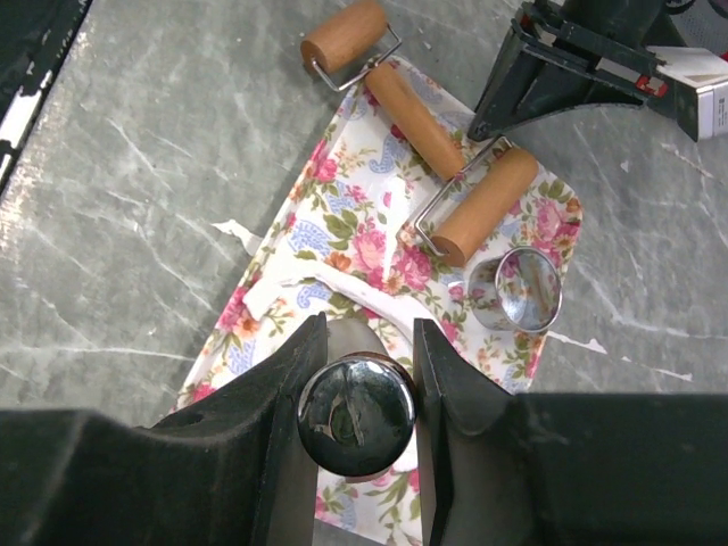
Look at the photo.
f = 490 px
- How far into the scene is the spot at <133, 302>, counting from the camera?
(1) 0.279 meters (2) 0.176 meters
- (1)
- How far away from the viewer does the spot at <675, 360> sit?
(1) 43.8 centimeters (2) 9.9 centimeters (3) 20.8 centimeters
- (1)
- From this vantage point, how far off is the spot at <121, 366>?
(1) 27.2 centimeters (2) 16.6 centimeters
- (1)
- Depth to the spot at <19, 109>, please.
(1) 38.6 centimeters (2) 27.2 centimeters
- (2)
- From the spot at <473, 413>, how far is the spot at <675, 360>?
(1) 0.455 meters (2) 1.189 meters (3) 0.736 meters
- (1)
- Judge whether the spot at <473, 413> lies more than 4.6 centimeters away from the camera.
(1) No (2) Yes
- (2)
